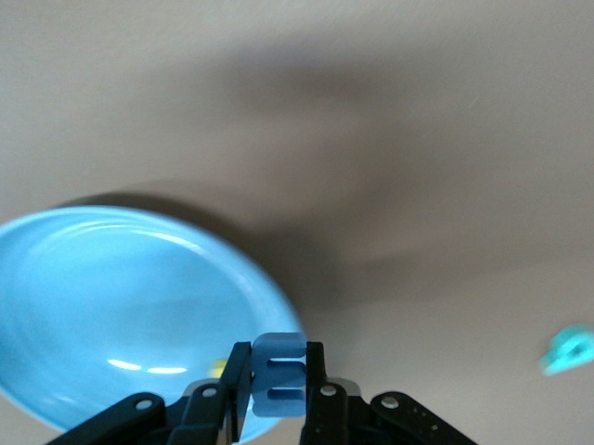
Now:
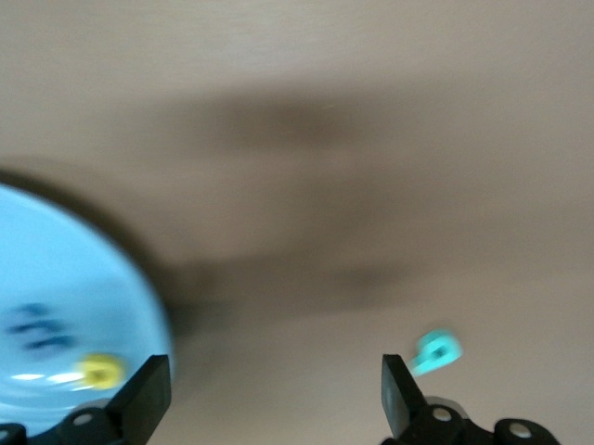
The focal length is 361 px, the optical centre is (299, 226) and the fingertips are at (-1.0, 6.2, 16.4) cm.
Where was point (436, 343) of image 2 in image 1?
[574, 339]
